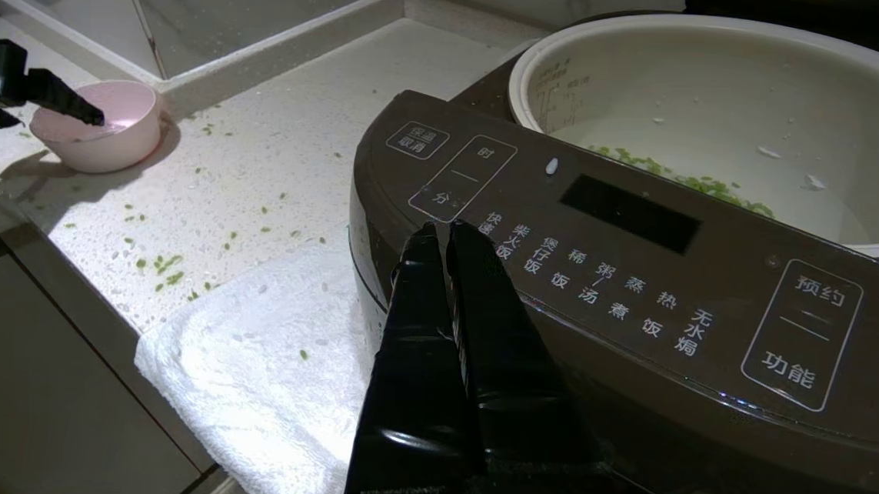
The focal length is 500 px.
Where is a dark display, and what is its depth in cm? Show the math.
Location: (660, 225)
Opposite edges: (569, 186), (691, 238)
Size in pixels = sqrt((691 - 569)^2 + (238 - 186)^2) = 133 px
True size ≈ 4.2 cm
Depth = focal length * true size / size in pixels = 500 * 4.2 / 133 = 15.8 cm
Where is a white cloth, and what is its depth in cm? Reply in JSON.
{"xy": [267, 403], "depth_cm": 32.9}
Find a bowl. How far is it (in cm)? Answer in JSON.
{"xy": [96, 149], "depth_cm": 48.3}
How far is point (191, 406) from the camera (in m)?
0.331
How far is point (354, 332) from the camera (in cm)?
36.6
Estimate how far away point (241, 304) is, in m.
0.385
